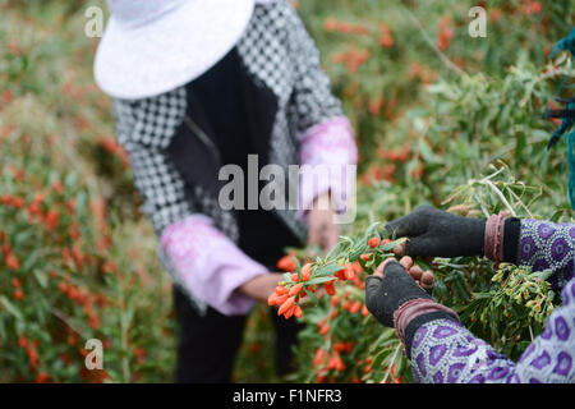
* **distant one of the lavender sleeve cuff at pixel <210, 263>, the dark trousers at pixel <220, 343>:** The dark trousers
* **the black glove at pixel <440, 233> distance from viewpoint:** 1.6 metres
* **front-most of pixel <479, 150>, pixel <491, 302>:** Pixel <491, 302>
* **depth to pixel <83, 270>:** 2.7 metres
* **pixel <265, 249> depth:** 2.3 metres
